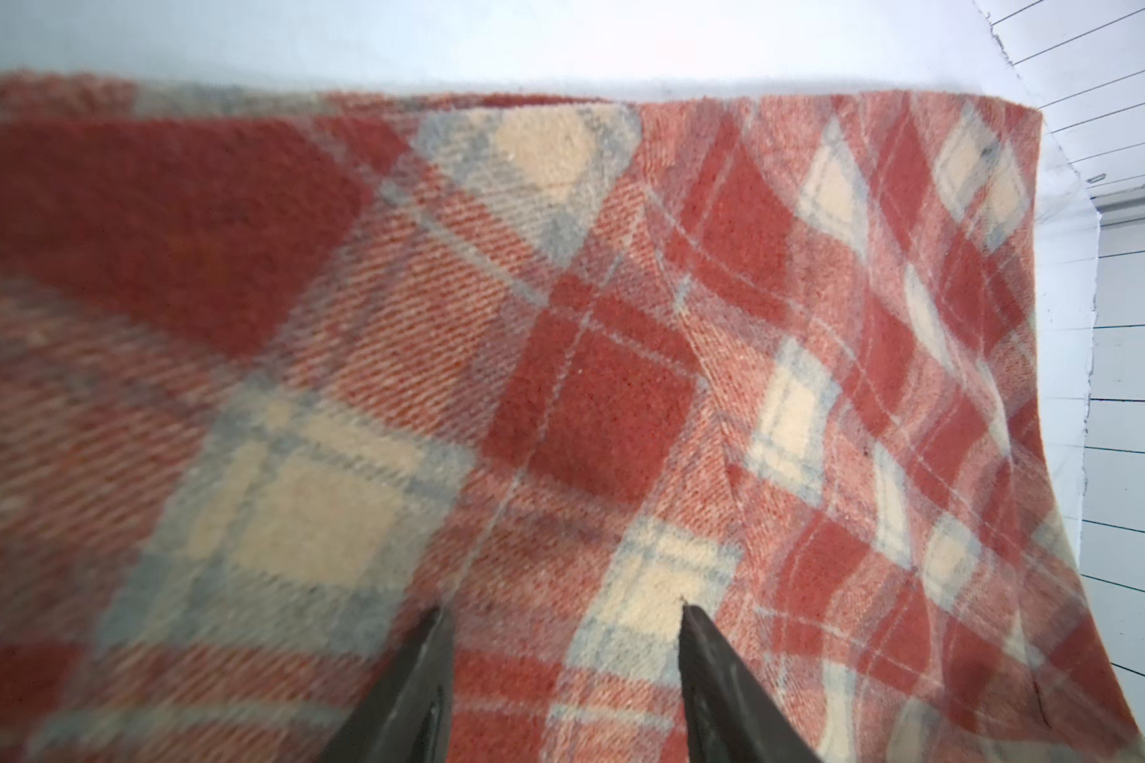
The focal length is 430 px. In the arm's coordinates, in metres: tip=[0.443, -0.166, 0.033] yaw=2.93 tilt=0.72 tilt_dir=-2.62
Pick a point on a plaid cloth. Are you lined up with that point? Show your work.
Plaid cloth: at (560, 366)
Where the gripper would land, going straight down: (528, 606)
Offset right in the image ≈ 0.008 m
Offset up in the image ≈ 0.054 m
Image right, in the arm's axes = (cos(yaw), sin(yaw)) = (cos(2.93), sin(2.93)) = (-0.978, 0.210)
Image up, in the arm's axes = (-sin(yaw), cos(yaw)) = (-0.210, -0.978)
Move = offset right × image right + offset up × image up = 0.008 × (-0.978, 0.210) + 0.054 × (-0.210, -0.978) = (-0.019, -0.051) m
Target = tip + move = (0.443, -0.166) + (-0.019, -0.051) = (0.424, -0.217) m
Distance to move = √((-0.019)² + (-0.051)²) = 0.054 m
Lined up (within 0.02 m)? 0.054 ≥ 0.02, so no
